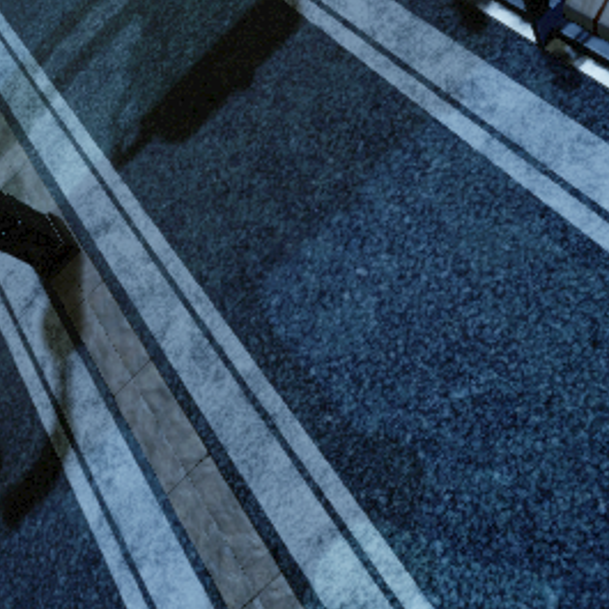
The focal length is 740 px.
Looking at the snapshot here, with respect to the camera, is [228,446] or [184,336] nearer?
[228,446]

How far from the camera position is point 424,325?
20.5 ft

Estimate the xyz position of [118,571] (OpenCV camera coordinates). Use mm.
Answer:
(-1682, 2387, 6840)

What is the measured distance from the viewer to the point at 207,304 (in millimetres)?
7375

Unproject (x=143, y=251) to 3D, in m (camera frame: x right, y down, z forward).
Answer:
(-1.76, -0.60, 8.03)

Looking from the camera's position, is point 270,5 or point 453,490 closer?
point 453,490

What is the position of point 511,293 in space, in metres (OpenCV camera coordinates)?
(1.69, -0.11, 5.99)

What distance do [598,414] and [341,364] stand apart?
7.00 feet

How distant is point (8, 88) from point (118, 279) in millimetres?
4193

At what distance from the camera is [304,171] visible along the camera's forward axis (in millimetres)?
7374

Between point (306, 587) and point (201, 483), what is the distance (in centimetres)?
134

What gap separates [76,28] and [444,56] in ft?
18.4

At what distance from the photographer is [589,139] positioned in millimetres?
6099

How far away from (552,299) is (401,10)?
3.60 metres

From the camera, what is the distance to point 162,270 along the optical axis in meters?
7.81

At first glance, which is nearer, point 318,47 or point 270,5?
point 318,47

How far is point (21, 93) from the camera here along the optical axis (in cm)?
1011

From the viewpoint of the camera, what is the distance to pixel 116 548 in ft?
22.7

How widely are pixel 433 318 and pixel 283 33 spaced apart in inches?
156

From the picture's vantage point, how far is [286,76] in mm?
7921

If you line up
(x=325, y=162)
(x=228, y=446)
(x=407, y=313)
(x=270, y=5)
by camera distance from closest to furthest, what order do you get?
(x=407, y=313)
(x=228, y=446)
(x=325, y=162)
(x=270, y=5)

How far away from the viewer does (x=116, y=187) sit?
8.57 meters

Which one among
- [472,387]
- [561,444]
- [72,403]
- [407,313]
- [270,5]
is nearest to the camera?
[561,444]
